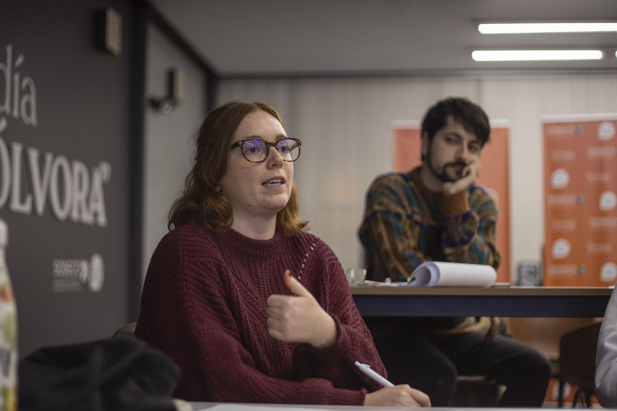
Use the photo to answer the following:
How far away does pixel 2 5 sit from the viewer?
2.99m

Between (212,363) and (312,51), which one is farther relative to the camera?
(312,51)

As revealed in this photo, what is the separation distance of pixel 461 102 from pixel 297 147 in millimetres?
1392

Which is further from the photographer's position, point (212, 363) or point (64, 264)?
point (64, 264)

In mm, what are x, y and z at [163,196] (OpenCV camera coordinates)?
(-1301, -80, 5242)

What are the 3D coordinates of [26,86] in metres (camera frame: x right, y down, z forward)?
(-1.54, -0.65, 3.21)

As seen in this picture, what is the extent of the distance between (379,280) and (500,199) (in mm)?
3782

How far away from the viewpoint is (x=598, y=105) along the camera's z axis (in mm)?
6094

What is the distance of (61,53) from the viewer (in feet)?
11.7

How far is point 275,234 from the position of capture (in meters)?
1.49

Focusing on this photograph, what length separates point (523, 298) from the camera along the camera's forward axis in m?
1.83

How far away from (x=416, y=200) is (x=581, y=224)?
3.74 meters

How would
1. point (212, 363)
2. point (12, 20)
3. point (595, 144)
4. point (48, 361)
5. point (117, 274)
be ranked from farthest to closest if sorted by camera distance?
point (595, 144), point (117, 274), point (12, 20), point (212, 363), point (48, 361)

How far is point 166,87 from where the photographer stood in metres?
5.21

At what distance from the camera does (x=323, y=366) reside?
4.10 ft

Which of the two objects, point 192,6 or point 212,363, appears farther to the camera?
point 192,6

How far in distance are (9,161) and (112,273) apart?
149 cm

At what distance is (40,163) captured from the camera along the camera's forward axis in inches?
129

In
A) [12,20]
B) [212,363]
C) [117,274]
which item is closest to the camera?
[212,363]

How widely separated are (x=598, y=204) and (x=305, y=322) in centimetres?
535

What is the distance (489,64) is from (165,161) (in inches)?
135

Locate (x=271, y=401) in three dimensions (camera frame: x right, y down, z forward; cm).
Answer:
(-7, 37, 111)

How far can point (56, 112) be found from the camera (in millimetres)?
3500
